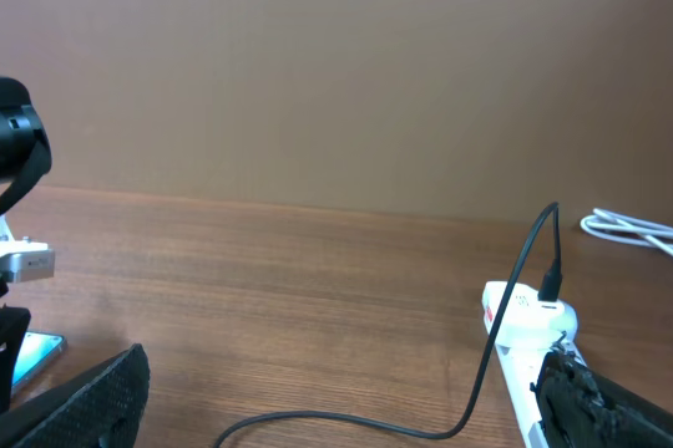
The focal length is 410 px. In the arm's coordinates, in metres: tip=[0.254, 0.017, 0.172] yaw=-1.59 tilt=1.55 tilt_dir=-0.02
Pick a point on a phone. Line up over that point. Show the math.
Phone: pixel (44, 346)
Where the gripper would land: below the image
Offset right in the image ~ -0.242 m
Offset up in the image ~ 0.184 m
Image right, in the arm's axes = (cos(yaw), sin(yaw)) = (cos(-1.59), sin(-1.59)) = (-0.019, -1.000)
Image up, in the arm's axes = (-sin(yaw), cos(yaw)) = (1.000, -0.019)
Move = offset right * image right + offset up * image up = -0.242 * (-0.019, -1.000) + 0.184 * (1.000, -0.019) = (0.189, 0.239) m
New position = tip + move = (0.254, 0.017) + (0.189, 0.239) = (0.443, 0.256) m
Length of the move = sqrt(0.189**2 + 0.239**2) = 0.305 m
Lined up to begin with (within 0.02 m)? 0.305 >= 0.02, so no
